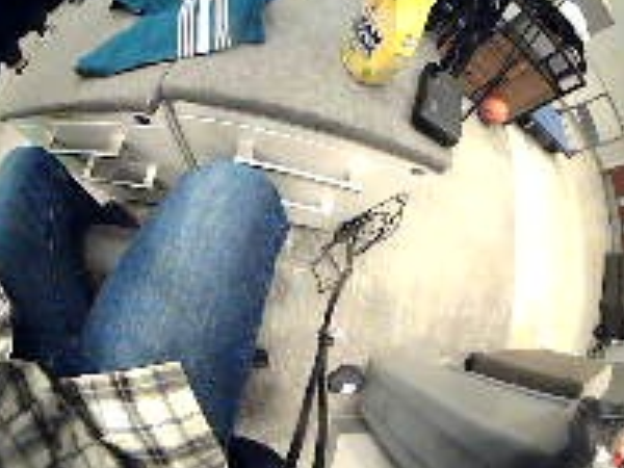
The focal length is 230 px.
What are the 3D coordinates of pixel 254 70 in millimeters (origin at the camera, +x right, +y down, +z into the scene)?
(-73, -206, 259)

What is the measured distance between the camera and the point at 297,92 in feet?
0.853

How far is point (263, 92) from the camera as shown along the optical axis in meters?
0.254

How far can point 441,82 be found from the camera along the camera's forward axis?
0.280 metres

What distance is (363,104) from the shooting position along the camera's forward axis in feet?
0.885

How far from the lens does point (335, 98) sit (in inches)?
10.46

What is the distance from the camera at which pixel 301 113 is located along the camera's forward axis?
256 millimetres

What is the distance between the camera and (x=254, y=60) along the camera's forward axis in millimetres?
261

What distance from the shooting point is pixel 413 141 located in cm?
26.9

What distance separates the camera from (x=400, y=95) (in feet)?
0.935
